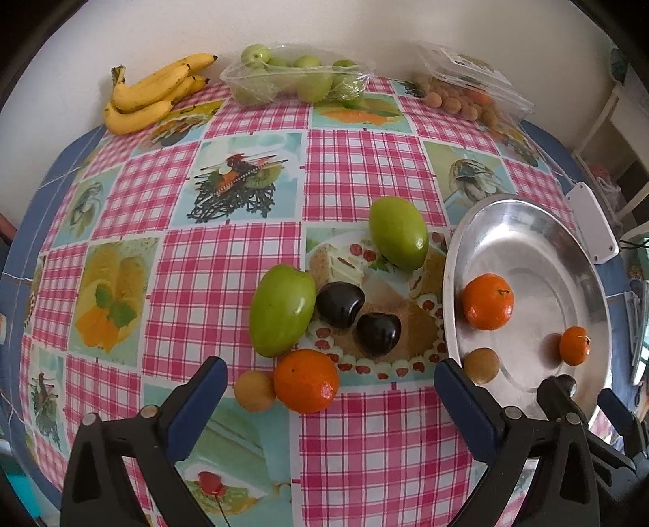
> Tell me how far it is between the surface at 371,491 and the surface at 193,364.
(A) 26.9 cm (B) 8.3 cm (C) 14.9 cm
C
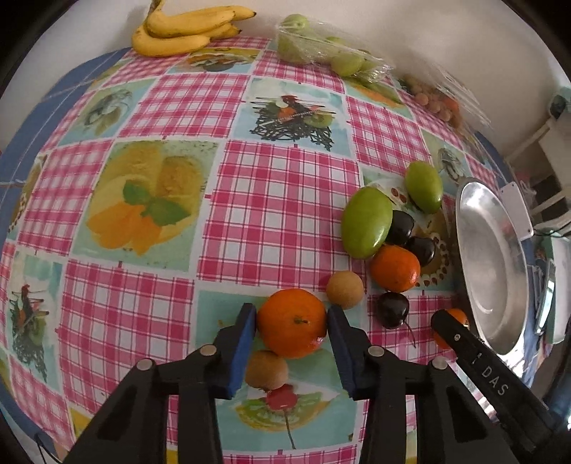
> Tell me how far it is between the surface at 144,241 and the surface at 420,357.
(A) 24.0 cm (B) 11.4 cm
A
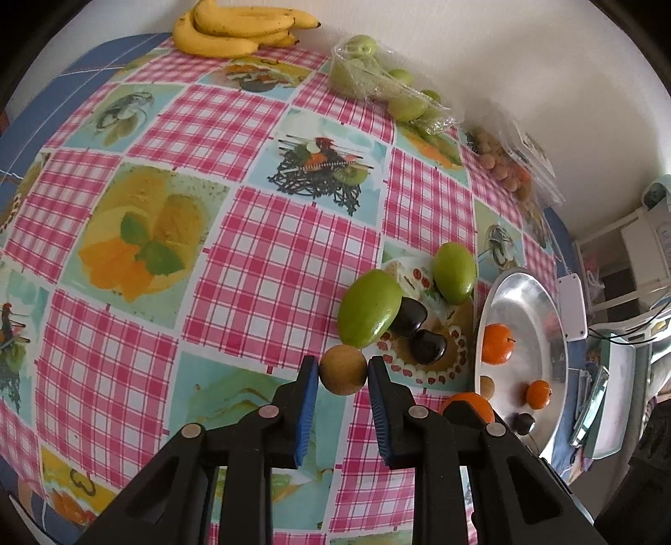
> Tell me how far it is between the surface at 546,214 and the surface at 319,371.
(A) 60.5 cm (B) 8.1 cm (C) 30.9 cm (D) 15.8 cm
A
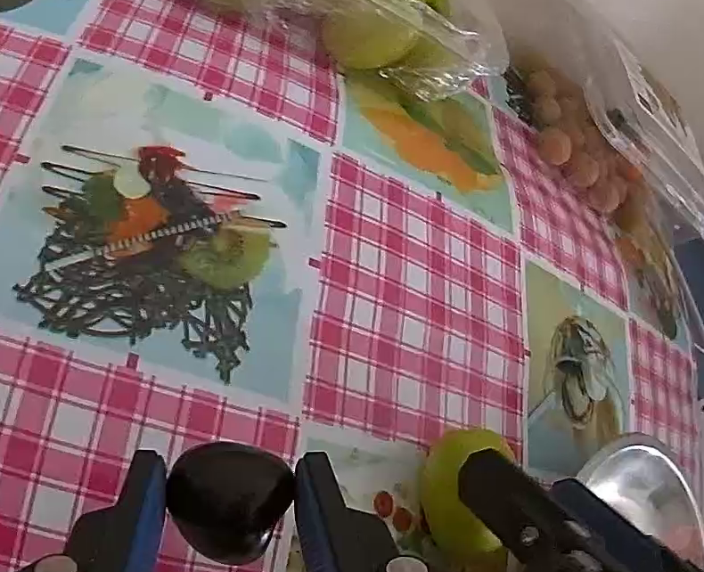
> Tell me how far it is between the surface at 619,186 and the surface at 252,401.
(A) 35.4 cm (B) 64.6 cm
A
